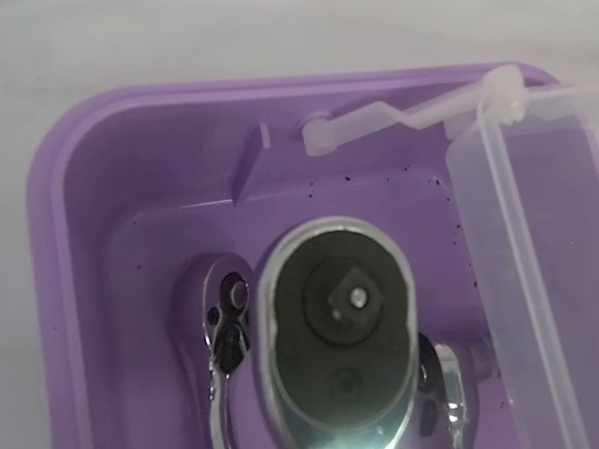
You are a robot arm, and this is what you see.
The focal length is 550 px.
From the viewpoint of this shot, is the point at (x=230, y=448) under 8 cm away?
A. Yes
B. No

B

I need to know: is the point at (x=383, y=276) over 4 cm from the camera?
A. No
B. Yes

B

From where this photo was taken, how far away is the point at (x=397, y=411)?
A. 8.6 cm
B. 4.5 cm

A

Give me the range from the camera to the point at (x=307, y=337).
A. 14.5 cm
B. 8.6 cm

B

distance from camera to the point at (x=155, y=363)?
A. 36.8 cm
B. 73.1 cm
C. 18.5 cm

C

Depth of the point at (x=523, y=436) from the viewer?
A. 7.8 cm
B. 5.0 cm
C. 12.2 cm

C

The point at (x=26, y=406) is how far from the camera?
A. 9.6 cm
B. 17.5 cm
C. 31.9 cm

B

